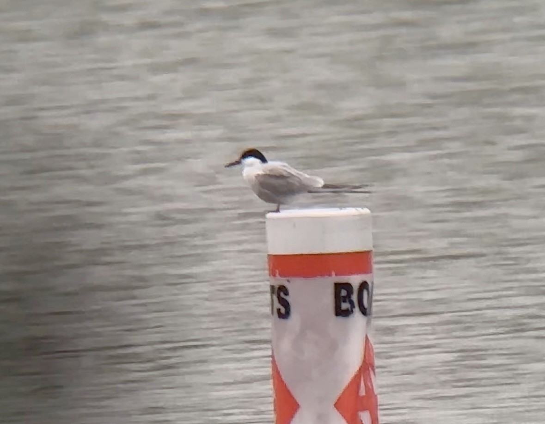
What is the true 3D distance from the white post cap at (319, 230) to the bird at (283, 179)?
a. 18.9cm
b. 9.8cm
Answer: a
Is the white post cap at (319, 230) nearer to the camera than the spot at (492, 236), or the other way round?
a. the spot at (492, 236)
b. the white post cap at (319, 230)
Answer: b
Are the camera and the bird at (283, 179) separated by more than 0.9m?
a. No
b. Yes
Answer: b
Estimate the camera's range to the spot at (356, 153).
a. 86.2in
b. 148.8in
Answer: a
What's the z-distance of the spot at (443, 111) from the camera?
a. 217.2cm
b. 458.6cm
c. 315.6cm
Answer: a
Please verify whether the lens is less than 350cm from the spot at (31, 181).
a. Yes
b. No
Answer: a
